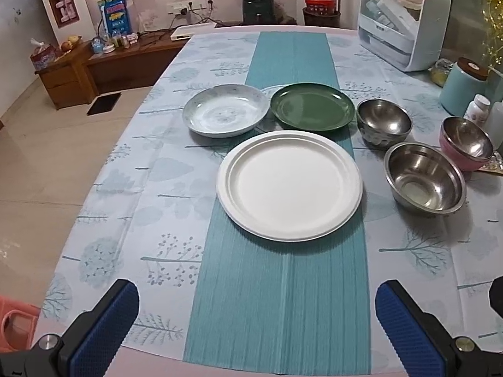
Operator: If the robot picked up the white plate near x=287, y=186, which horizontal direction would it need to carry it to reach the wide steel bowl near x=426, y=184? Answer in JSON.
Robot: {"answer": "right"}
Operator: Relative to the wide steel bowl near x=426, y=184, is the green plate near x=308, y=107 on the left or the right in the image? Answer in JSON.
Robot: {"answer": "left"}
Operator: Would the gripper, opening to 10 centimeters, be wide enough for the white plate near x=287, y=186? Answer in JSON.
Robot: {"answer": false}
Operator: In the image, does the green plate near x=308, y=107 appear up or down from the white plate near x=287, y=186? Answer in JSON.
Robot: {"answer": "up"}
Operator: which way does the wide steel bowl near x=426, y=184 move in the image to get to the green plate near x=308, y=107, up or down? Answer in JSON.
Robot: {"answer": "up"}
